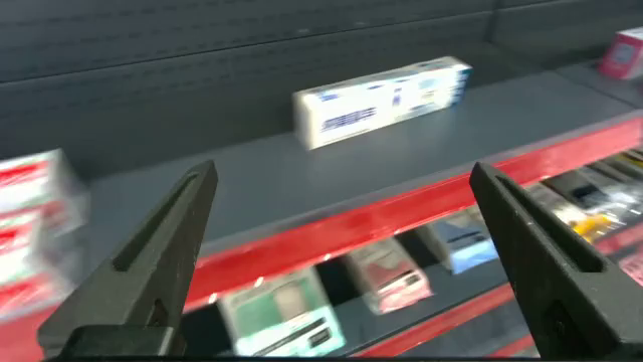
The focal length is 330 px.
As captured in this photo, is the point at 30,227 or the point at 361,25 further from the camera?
the point at 361,25

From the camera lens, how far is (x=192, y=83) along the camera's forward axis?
46.9 cm

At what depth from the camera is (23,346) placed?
242 mm

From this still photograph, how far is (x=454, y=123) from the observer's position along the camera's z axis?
14.40 inches

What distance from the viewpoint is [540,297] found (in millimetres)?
88

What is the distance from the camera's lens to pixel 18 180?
0.253 m

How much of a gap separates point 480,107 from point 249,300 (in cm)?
46.6

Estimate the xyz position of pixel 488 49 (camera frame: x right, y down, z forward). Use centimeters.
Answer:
(29.0, -23.3, 56.4)

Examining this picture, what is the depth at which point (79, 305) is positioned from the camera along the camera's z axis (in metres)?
0.070

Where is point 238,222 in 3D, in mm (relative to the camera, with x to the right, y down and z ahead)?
(-67, 31, 267)

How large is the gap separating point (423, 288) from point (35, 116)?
0.666 meters

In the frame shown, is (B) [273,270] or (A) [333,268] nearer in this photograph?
(B) [273,270]

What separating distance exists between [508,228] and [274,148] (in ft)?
0.880

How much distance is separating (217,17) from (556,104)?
1.465 feet

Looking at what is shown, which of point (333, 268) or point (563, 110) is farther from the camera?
point (333, 268)

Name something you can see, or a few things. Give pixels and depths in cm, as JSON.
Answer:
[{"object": "box", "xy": [382, 99], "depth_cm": 33.8}]

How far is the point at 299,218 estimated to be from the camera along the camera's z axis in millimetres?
269

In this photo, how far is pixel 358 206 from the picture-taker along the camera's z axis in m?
0.282
